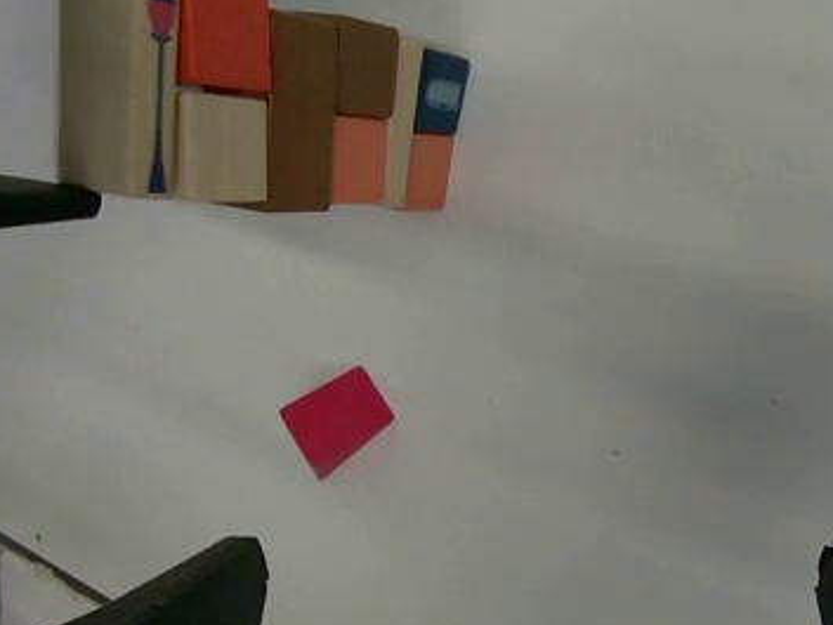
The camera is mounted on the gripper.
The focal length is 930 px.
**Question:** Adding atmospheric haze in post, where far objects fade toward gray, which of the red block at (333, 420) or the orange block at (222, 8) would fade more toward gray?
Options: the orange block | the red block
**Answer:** the red block

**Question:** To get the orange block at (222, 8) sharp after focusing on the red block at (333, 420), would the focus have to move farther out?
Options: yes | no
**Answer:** no

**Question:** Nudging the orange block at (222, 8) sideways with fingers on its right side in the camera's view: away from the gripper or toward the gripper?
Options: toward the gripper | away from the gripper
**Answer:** away from the gripper

